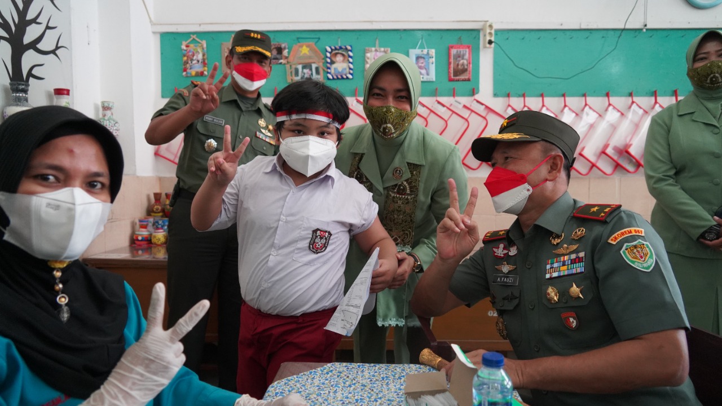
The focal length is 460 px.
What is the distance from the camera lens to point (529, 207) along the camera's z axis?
1562 millimetres

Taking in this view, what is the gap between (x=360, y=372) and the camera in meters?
1.33

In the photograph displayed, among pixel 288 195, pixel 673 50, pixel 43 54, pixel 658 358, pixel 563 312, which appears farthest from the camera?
pixel 673 50

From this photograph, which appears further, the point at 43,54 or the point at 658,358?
the point at 43,54

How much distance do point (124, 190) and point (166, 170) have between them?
494 mm

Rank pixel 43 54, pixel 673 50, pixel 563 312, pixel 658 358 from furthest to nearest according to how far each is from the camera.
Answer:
pixel 673 50
pixel 43 54
pixel 563 312
pixel 658 358

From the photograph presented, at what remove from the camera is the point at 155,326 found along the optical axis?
2.71ft

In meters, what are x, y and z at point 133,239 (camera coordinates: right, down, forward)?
(-1.79, 0.29, 3.61)

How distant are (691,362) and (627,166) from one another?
2.81 m

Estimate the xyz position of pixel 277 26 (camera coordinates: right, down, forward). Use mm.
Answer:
(-697, -1472, 3814)

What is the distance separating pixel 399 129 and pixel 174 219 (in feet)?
4.43

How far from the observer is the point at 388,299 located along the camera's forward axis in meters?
2.03

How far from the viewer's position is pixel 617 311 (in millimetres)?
1250

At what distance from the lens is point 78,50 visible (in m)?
3.24

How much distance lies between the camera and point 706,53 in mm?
2477

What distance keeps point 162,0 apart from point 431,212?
10.4 ft

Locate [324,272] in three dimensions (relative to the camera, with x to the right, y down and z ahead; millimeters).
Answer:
(-130, 249, 1638)

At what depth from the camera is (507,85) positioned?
3.79 m

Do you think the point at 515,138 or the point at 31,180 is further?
the point at 515,138

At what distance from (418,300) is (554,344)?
53cm

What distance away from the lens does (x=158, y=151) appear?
387cm

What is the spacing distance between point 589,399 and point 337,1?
3498mm

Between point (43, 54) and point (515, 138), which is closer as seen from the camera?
point (515, 138)
